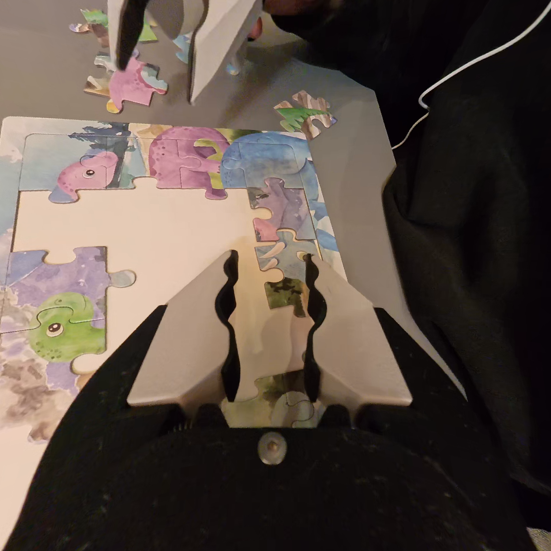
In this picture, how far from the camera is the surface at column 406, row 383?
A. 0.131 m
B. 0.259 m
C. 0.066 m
C
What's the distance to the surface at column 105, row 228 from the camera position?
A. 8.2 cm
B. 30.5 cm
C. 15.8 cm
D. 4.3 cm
C
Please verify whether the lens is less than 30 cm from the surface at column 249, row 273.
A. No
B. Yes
B
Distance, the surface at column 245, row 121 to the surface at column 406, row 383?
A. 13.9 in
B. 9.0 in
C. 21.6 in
B
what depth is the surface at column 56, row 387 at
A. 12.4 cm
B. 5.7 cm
A
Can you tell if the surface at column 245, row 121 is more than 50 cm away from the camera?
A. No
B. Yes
A
